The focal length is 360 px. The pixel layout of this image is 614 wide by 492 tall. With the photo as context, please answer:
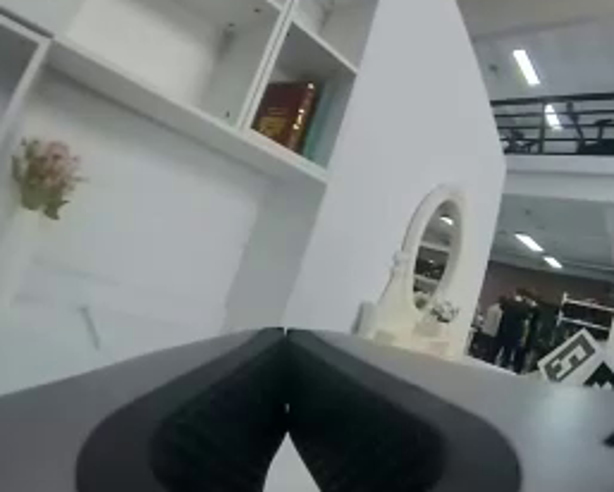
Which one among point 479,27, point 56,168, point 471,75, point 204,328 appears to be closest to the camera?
point 56,168

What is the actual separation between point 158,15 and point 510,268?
6.948 m

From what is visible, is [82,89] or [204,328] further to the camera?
[204,328]

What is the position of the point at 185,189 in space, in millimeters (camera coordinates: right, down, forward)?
(-321, -141, 914)

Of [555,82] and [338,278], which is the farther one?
[555,82]

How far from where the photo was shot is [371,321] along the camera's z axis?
1537mm

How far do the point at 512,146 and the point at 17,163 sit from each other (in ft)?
17.588

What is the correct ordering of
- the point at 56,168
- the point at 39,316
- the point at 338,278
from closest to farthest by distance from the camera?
the point at 56,168, the point at 39,316, the point at 338,278

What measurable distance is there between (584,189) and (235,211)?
4267mm

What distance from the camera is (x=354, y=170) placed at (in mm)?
1318

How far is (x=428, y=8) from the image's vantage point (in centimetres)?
148.5

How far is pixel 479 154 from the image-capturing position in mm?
2083

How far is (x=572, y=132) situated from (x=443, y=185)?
384.7cm

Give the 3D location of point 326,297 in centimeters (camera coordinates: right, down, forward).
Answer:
(7.1, 19.2, 137.1)

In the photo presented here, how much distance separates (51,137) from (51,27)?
307 mm

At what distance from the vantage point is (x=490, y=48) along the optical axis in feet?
16.373

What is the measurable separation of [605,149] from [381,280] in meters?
4.072

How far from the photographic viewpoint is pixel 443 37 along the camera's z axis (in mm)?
1607

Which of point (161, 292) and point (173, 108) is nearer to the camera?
point (173, 108)

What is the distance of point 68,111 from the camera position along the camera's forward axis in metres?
0.673

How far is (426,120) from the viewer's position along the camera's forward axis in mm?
1598

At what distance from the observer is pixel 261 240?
1.046m

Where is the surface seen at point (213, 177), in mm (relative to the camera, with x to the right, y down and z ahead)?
(-257, -182, 963)
